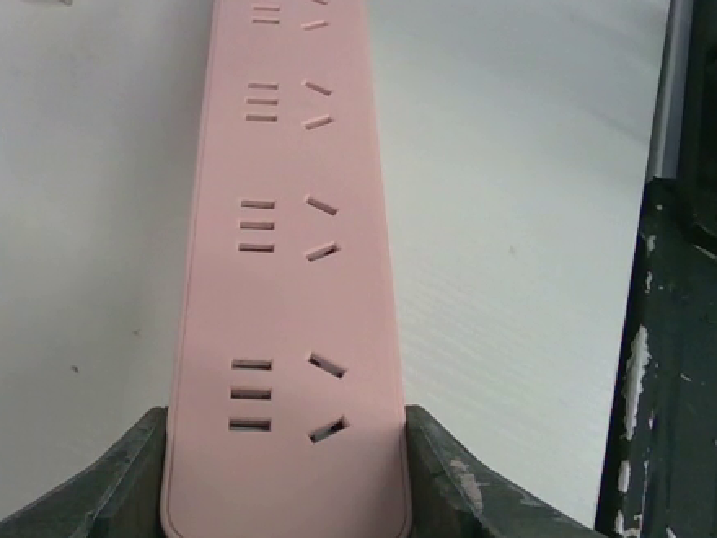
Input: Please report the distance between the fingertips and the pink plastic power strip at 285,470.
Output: The gap is 29mm.
